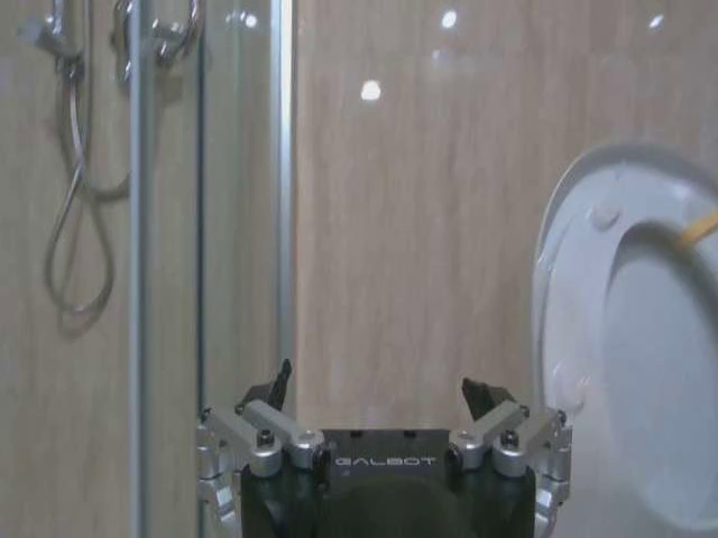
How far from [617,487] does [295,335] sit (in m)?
0.56

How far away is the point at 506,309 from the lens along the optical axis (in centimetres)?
76.0

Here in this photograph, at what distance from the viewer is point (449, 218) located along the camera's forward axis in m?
0.78

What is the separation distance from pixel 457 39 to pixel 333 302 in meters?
0.52

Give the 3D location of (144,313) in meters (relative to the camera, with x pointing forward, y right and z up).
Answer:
(0.332, -0.198, -0.027)

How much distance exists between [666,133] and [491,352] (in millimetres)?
519

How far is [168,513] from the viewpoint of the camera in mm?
366

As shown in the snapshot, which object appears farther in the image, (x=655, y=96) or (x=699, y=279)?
(x=655, y=96)

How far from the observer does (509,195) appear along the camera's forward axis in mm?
782

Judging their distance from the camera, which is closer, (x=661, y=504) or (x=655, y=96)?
(x=661, y=504)

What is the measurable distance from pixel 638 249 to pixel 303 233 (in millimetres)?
596

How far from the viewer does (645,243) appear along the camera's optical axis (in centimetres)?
54.3

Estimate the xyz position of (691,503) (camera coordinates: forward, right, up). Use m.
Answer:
(0.475, 0.437, -0.228)

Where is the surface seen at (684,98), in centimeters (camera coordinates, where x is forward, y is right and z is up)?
(77.2, 69.7, 28.3)

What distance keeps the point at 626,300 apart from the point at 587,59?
0.47 metres

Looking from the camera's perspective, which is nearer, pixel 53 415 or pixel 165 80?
pixel 165 80

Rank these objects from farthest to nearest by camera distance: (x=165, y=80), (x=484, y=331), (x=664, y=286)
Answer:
(x=484, y=331)
(x=664, y=286)
(x=165, y=80)

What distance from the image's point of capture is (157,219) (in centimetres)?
35.4

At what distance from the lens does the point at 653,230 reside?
532 mm

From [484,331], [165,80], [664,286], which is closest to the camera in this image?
[165,80]

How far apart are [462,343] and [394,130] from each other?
376mm

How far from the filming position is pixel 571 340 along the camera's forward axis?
0.48 meters

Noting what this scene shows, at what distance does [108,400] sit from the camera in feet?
2.55
